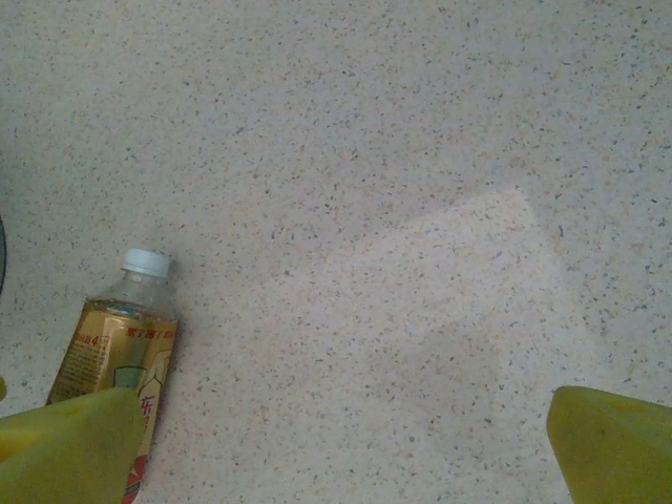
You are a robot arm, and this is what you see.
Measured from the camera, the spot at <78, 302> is 350 mm away.
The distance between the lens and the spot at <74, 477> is 71 mm.
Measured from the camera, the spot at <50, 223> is 371 mm away.
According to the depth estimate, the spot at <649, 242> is 255 mm from the camera.
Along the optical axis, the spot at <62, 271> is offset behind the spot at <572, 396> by 275 mm.
